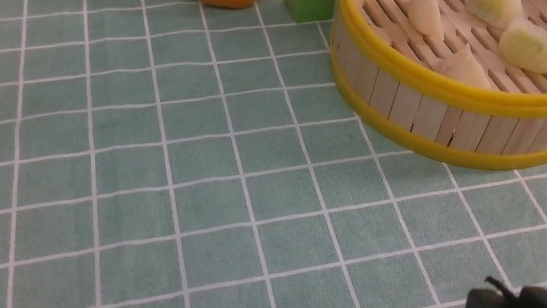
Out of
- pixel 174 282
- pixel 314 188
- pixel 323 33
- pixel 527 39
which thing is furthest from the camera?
pixel 323 33

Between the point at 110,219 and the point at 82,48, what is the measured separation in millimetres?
173

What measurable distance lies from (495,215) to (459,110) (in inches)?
2.95

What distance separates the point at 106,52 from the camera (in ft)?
1.528

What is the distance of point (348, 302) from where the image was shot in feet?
1.077

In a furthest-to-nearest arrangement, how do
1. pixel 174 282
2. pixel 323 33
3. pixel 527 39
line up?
pixel 323 33
pixel 527 39
pixel 174 282

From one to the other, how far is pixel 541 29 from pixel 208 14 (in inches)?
10.59

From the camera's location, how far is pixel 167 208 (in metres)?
0.368

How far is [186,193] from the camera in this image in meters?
0.376

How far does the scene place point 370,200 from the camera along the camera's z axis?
0.379m

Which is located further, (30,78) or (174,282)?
(30,78)

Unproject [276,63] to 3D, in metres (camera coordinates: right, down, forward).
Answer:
(0.003, -0.073, 0.466)

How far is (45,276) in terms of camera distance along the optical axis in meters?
0.333

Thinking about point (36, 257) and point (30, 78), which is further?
point (30, 78)

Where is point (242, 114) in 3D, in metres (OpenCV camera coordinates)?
(-0.023, -0.029, 0.427)

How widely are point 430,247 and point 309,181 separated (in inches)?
3.59

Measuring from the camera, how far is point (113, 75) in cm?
44.9

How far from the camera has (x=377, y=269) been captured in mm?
344

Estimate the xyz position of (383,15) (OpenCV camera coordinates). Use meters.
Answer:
(0.089, -0.112, 0.467)

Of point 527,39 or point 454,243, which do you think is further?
point 527,39

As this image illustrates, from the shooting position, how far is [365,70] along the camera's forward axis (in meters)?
0.401

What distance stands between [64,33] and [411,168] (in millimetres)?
301

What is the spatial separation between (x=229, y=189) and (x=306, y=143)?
0.069 meters
